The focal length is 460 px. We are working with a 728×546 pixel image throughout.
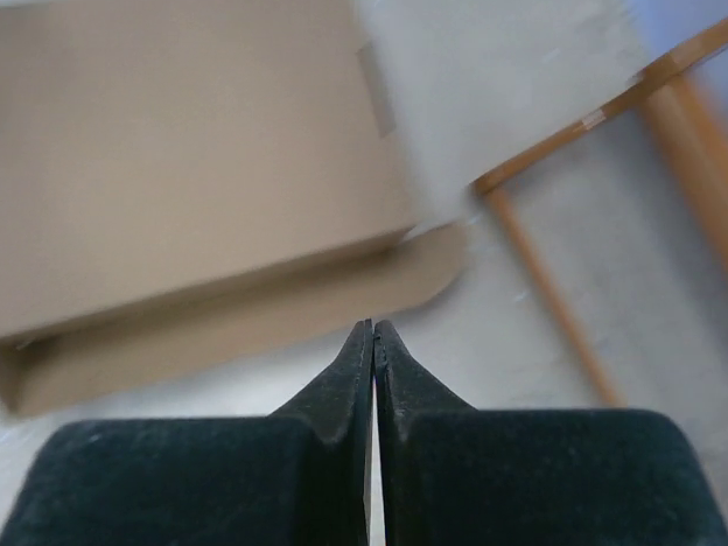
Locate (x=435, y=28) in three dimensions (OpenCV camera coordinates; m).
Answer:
(0.059, -0.200, 0.374)

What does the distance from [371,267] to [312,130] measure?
0.343 feet

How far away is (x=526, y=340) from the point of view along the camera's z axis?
36.1 centimetres

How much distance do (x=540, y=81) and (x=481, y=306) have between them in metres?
0.202

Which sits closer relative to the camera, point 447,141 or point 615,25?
point 447,141

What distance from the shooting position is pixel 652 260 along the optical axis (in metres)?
0.388

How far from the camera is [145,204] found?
260mm

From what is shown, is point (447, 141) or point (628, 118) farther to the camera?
point (628, 118)

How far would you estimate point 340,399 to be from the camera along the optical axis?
8.3cm

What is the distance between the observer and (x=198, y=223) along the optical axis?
264mm

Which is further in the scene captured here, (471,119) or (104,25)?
(471,119)

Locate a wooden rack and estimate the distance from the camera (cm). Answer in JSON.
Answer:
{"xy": [551, 298], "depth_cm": 34.0}

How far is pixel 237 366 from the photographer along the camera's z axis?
319 millimetres

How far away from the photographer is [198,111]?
0.887 feet

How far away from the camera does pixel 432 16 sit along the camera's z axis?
1.228ft

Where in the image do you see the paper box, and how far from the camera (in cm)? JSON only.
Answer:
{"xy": [181, 154], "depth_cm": 26.6}

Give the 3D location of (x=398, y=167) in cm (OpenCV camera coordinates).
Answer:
(2.2, -6.6, 28.8)

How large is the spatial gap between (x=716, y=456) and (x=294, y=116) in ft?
1.448

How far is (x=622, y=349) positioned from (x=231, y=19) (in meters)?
0.381
